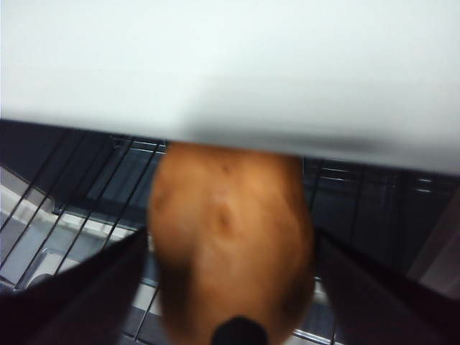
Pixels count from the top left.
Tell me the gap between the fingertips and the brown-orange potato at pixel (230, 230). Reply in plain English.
Around 3.7 cm to the brown-orange potato at pixel (230, 230).
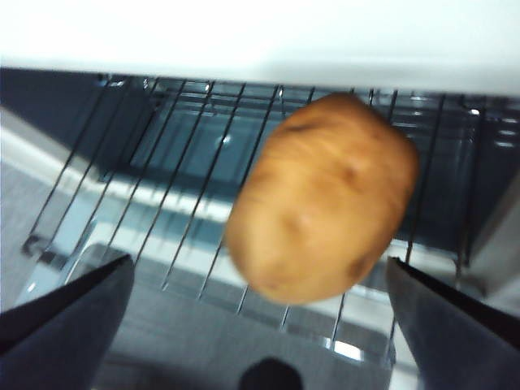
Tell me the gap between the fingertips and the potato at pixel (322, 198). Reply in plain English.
Around 3.4 cm to the potato at pixel (322, 198).
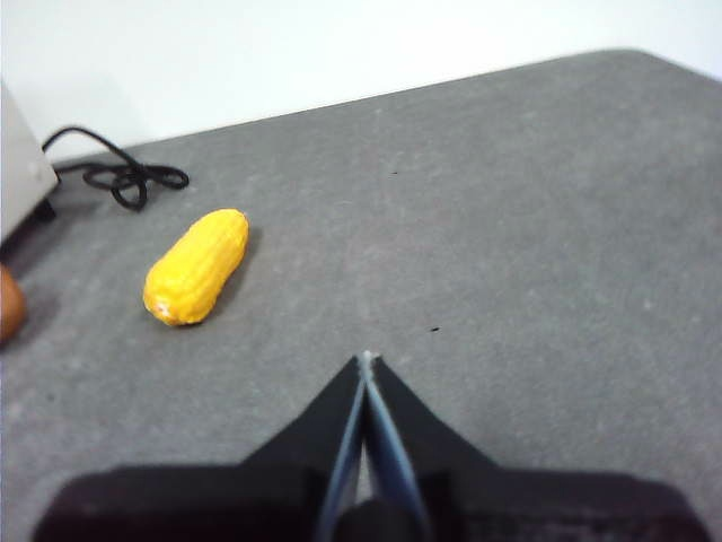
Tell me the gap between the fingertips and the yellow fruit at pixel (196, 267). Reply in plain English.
Around 25.5 cm to the yellow fruit at pixel (196, 267).
